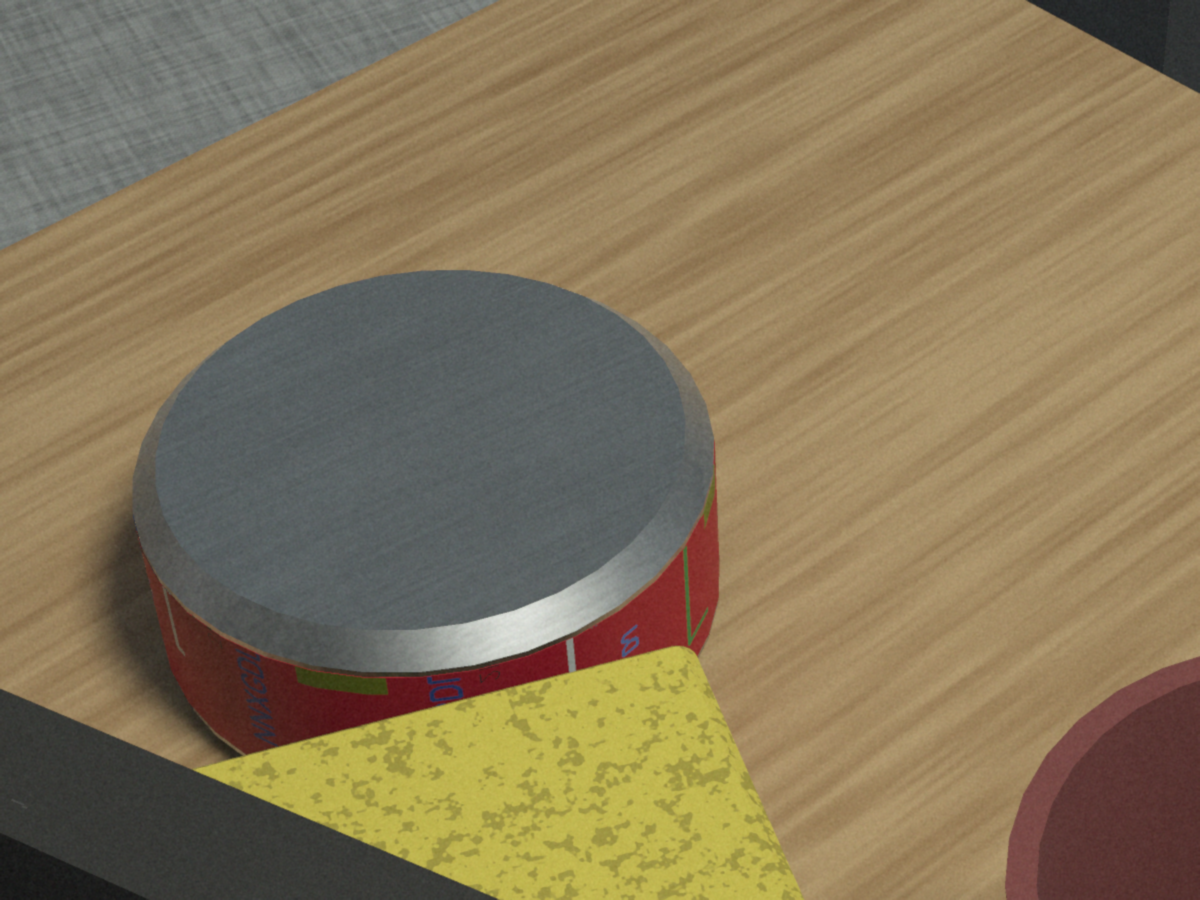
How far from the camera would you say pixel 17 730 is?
0.233m

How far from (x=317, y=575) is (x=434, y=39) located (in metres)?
0.185

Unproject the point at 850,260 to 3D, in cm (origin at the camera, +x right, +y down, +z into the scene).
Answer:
(4.4, -3.3, 46.5)

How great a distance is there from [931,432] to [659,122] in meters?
0.099

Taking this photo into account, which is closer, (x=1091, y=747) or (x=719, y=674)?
(x=1091, y=747)

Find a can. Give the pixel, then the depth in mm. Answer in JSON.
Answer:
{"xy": [423, 503], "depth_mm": 375}

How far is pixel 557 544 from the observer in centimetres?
36.7

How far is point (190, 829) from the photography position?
224 mm

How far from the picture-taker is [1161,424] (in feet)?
1.409

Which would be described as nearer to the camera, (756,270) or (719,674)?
(719,674)

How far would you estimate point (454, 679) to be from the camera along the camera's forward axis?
35.8cm

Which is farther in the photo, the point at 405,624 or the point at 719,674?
the point at 719,674

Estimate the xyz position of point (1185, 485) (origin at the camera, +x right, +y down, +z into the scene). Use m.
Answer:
(0.092, 0.006, 0.419)

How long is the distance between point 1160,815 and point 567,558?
0.108 m

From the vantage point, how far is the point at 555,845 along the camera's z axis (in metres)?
0.331

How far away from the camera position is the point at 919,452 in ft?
1.404

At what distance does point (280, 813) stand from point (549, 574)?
0.462 ft

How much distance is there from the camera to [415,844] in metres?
0.332
